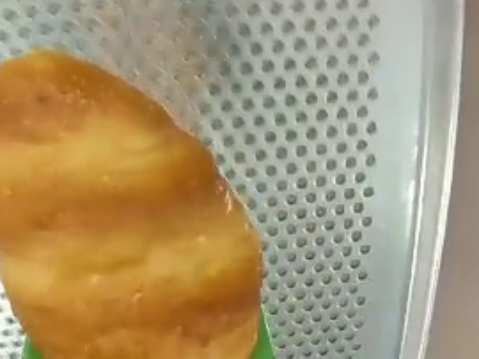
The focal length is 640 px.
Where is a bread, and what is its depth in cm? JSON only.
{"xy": [128, 247], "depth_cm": 10.4}
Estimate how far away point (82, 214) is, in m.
0.104
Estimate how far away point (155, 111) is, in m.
0.114
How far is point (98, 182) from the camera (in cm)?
10.5
